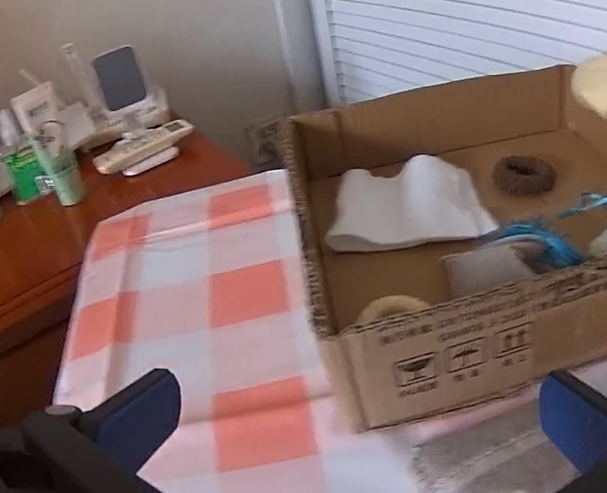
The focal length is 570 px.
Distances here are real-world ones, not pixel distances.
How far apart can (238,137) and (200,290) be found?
0.737m

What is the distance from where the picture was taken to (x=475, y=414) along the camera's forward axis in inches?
10.78

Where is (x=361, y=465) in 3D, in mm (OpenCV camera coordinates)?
(28, 110, 267)

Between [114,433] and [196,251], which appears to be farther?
[196,251]

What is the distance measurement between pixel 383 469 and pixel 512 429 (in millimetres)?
67

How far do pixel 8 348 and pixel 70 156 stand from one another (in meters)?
0.246

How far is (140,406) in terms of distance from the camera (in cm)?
11.7

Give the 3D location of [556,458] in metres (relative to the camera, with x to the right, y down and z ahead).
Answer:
(0.111, 0.095, 0.220)

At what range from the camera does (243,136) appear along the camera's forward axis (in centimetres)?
109.8

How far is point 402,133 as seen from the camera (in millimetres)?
454

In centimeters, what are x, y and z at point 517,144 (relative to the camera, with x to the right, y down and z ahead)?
(18.3, -8.8, 45.5)

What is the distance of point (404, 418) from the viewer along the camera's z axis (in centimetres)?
27.4

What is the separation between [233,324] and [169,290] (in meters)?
0.069

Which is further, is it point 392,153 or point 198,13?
point 198,13

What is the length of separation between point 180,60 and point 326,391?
31.56 inches

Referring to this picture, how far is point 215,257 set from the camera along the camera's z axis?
430 mm

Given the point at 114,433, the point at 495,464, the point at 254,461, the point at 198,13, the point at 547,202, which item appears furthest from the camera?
the point at 198,13

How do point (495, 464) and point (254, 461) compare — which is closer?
point (495, 464)

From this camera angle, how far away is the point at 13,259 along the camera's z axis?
60.1cm

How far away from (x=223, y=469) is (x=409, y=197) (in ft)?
0.727

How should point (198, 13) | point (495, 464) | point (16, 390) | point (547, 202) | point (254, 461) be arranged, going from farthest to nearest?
1. point (198, 13)
2. point (16, 390)
3. point (547, 202)
4. point (254, 461)
5. point (495, 464)

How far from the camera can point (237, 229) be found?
0.454m

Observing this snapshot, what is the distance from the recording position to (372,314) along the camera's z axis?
0.311m
